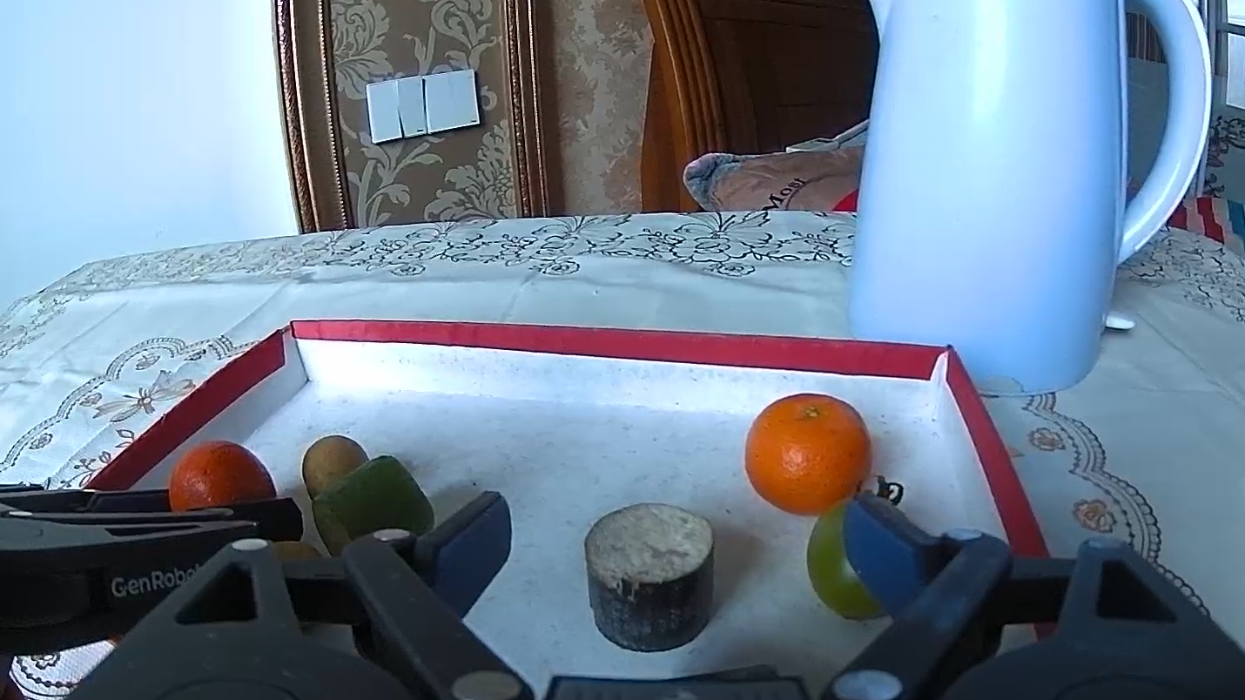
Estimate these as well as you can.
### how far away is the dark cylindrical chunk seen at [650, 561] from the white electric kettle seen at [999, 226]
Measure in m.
0.219m

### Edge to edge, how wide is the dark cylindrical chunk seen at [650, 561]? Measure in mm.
31mm

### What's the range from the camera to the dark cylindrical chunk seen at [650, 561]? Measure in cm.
15.4cm

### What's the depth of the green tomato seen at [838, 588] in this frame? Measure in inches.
6.5in

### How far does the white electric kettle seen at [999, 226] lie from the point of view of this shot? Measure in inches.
10.5in

